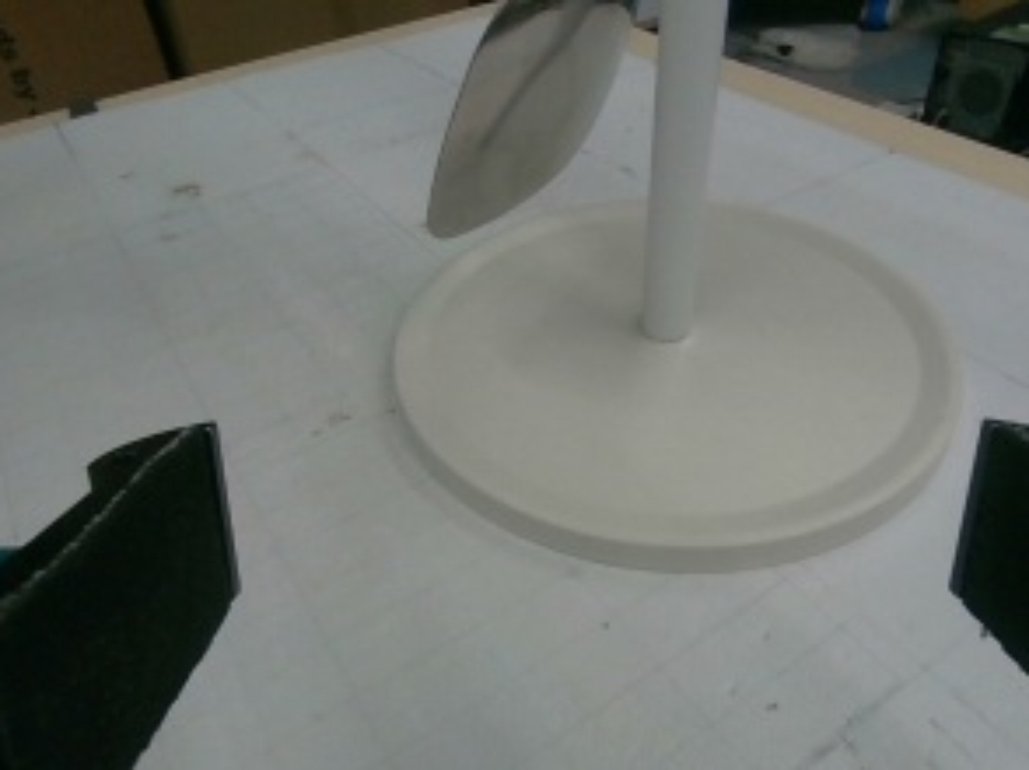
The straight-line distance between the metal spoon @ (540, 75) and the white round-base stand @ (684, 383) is 11.2 cm.
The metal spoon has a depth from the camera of 22.0 cm.
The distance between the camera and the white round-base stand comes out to 26.7 cm.
